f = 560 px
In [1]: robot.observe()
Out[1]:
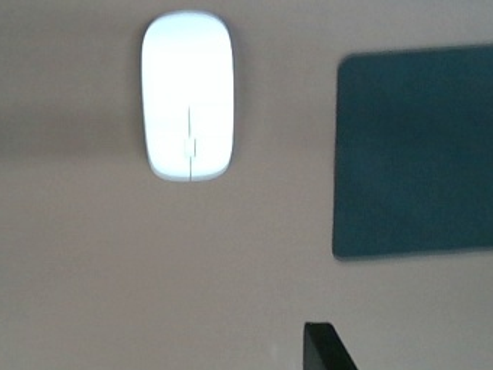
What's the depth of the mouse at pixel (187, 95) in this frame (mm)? 367mm
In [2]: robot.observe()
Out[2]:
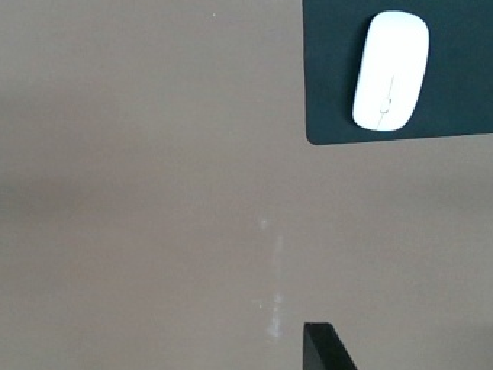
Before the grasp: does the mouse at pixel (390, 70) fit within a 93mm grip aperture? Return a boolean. true
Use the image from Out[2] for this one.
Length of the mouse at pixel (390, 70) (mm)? 113mm
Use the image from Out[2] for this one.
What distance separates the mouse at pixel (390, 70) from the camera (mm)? 514mm
